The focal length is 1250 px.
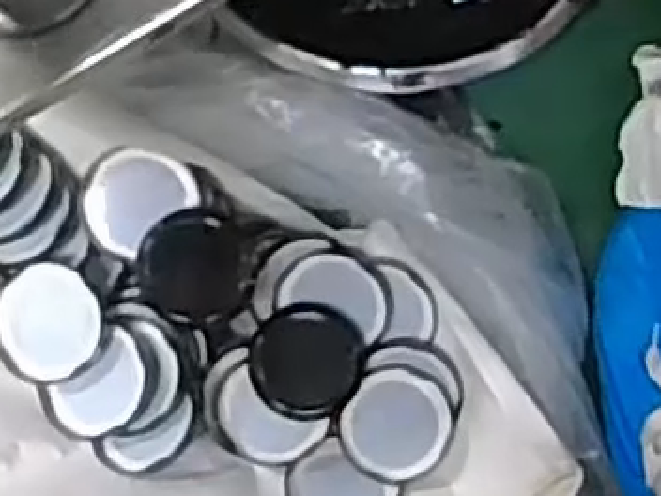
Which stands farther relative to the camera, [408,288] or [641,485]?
[408,288]

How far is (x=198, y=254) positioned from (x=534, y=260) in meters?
0.182

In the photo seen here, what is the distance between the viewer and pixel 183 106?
0.699 meters

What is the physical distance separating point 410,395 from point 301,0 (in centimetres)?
23.4

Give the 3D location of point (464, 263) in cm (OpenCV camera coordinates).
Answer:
(7.1, 0.9, 65.7)

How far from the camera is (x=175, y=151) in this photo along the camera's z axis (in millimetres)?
705

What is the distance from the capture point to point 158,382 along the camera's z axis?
68.6 centimetres

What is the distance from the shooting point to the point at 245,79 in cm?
66.3

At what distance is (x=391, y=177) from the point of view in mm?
651

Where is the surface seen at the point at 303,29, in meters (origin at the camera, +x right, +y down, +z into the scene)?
(-0.015, -0.124, 0.734)

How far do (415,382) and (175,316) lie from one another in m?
0.138

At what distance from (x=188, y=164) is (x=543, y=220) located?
0.195 meters

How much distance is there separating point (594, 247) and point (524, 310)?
0.359 feet

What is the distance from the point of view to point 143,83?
0.700 metres

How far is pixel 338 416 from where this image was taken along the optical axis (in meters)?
0.704

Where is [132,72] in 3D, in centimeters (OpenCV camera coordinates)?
(-10.6, -9.3, 69.7)

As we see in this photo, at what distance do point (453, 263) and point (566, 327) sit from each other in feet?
0.245

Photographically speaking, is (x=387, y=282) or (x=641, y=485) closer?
(x=641, y=485)

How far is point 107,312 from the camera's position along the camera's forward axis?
0.691m

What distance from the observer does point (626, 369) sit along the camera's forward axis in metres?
0.665
